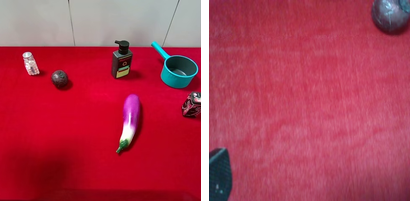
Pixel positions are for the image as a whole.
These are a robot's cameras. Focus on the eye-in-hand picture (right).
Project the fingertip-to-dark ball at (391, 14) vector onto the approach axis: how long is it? 29.1 cm
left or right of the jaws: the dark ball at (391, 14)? right
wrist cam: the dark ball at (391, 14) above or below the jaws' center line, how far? 4.6 cm up
